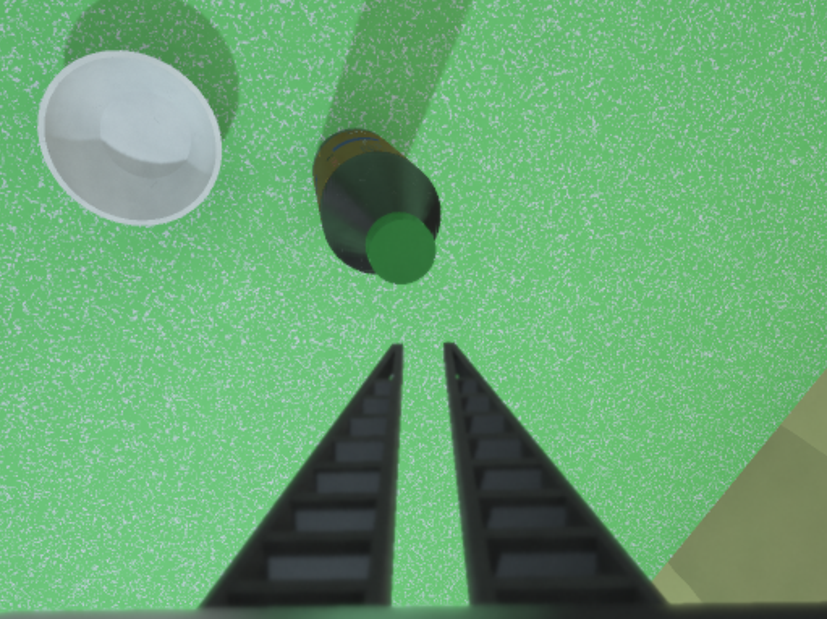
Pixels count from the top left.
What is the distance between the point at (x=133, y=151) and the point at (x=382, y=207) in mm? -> 228 mm
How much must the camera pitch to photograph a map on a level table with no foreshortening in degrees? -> 26°
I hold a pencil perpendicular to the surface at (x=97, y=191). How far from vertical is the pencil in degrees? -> 63°
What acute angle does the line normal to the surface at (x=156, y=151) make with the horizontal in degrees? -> 90°
